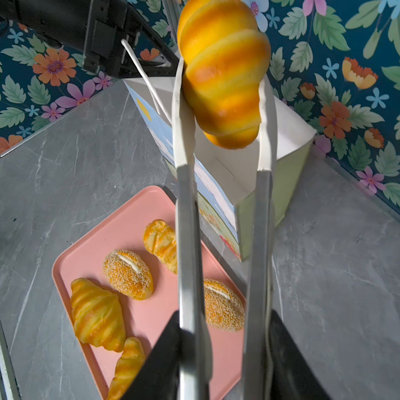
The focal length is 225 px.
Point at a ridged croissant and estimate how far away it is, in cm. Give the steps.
Location: (222, 75)
Opposite edges: (183, 74), (265, 74)
Size in the image = 265 − 183 = 82 px
True size ≈ 4.1 cm
Distance = focal length × true size / size in the image = 225 × 4.1 / 82 = 11.2 cm
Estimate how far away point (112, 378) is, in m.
0.38
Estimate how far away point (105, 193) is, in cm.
53.4
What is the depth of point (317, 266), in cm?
42.2
